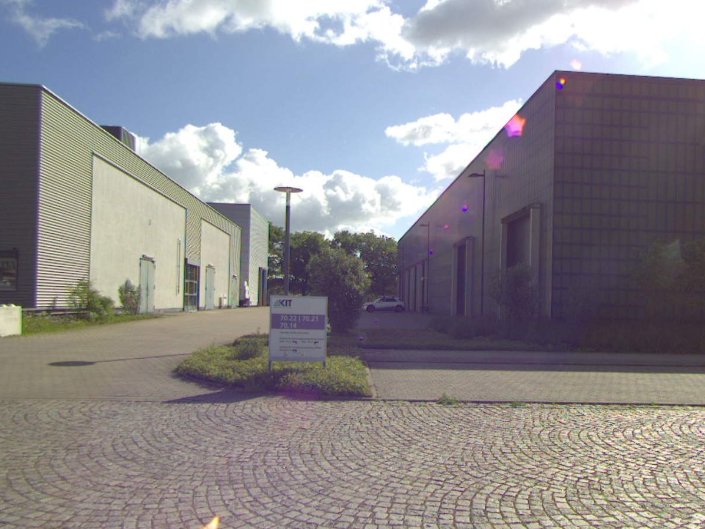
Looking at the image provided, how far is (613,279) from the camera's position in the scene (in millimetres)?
23022

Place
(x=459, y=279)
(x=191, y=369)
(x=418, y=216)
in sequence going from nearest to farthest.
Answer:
(x=191, y=369) → (x=459, y=279) → (x=418, y=216)

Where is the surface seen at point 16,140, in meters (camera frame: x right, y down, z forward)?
(-12.55, -4.42, 22.94)

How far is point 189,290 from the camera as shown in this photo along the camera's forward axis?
152 feet

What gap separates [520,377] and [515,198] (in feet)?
64.9

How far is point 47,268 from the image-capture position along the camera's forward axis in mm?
23759

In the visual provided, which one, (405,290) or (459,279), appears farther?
(405,290)

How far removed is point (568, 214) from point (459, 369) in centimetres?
1483

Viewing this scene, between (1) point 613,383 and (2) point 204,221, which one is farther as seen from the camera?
(2) point 204,221

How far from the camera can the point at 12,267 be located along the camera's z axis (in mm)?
22794

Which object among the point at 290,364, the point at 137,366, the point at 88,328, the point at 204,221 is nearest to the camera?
the point at 290,364

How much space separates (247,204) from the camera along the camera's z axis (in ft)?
237

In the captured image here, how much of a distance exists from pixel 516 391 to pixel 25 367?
7853 mm

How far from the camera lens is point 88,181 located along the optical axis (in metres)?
27.5

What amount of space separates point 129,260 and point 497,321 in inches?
861

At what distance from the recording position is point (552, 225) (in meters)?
23.2

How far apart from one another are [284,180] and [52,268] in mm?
13349

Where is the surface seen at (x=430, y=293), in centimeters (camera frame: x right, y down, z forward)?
(732, 265, 5375)

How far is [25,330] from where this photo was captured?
53.4ft

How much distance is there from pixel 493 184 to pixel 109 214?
20.1m

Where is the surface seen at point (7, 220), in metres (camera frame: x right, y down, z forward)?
(-12.84, -1.57, 22.82)

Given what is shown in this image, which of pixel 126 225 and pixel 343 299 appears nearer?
pixel 343 299

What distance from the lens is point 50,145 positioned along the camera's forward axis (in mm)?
24307
